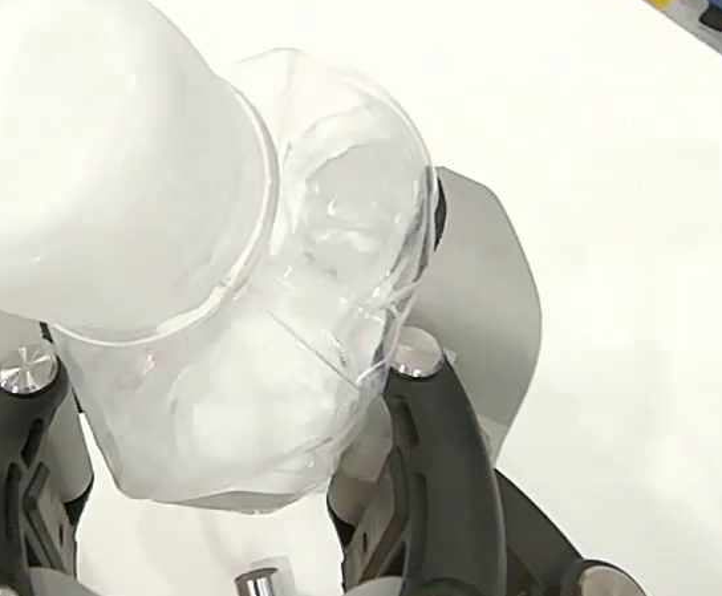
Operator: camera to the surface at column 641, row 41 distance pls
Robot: About 8.6 inches
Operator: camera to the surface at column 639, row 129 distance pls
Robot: About 8.6 inches
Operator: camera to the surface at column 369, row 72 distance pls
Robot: About 9.5 inches
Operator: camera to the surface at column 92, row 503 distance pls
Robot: About 9.9 inches
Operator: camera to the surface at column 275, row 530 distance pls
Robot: About 9.2 inches
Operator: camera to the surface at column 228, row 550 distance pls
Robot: About 9.4 inches
